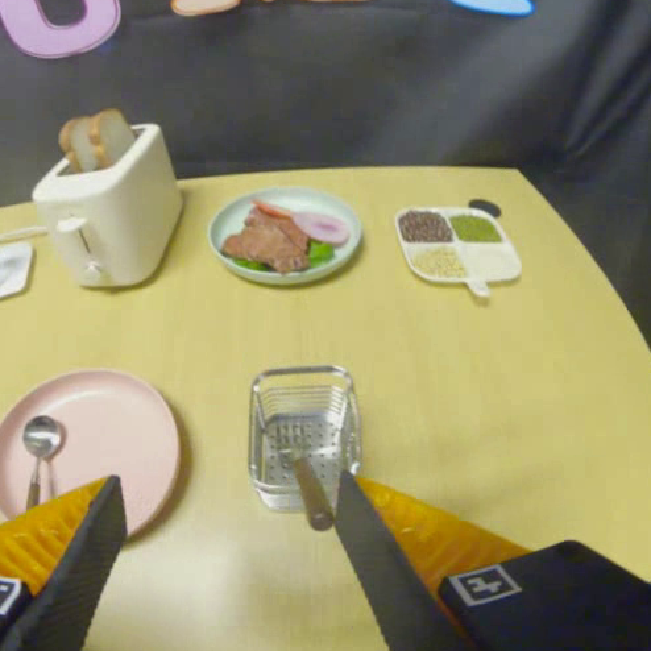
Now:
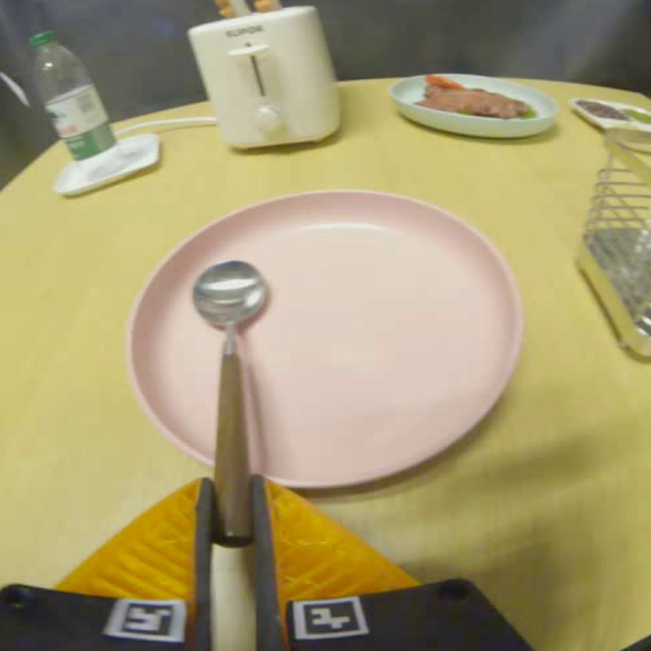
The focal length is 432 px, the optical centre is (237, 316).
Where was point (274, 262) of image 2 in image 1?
[69, 415]
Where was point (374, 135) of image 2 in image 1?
[185, 273]
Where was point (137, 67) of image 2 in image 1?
[30, 156]
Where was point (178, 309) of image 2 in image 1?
[16, 443]
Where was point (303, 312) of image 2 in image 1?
[83, 446]
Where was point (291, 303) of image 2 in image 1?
[76, 441]
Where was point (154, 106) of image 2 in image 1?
hidden
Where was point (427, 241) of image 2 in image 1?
[157, 413]
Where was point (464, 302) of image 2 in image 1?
[163, 462]
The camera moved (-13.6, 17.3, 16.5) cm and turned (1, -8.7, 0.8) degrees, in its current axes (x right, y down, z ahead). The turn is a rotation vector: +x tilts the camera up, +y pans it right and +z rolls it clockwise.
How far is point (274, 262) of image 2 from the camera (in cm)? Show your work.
Match in image 1: (69, 415)
Lens distortion: too large to triangulate
Depth ≈ 28.8 cm
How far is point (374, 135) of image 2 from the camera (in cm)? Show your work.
Match in image 1: (185, 273)
Lens distortion: too large to triangulate
Depth ≈ 42.3 cm
